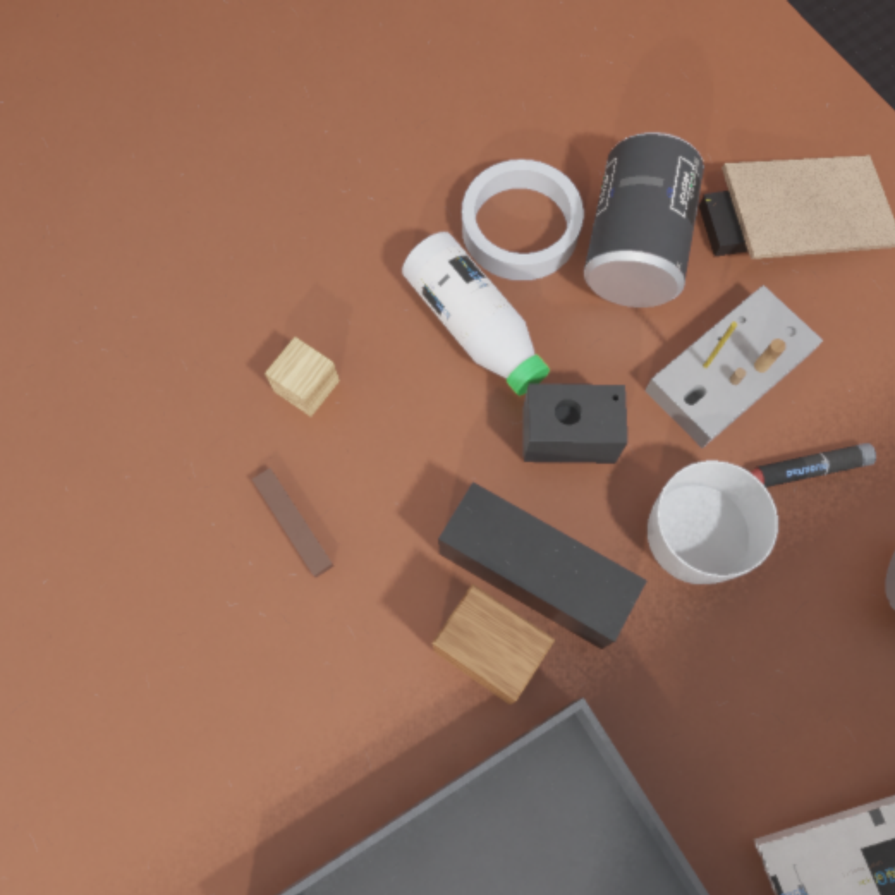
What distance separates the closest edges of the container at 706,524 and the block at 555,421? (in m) 0.038 meters
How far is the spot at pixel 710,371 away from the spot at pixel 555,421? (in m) 0.130 meters
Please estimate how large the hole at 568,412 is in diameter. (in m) 0.019 meters
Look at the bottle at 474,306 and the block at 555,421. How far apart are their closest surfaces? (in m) 0.006 meters
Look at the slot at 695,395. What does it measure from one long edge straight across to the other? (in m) 0.010 meters
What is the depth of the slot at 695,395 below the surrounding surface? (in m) 0.018 meters
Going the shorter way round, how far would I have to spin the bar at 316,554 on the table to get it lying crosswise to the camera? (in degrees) 56 deg
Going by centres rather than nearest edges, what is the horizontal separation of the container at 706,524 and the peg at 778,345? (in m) 0.131 meters
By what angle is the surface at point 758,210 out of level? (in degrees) 9 deg
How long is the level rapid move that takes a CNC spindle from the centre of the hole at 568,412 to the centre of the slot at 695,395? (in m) 0.099 meters
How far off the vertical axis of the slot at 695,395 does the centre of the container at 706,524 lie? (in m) 0.098 meters
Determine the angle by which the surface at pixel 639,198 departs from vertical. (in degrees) 74 deg
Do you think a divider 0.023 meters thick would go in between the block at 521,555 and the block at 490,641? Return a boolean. False
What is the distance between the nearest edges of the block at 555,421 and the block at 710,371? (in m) 0.029 meters
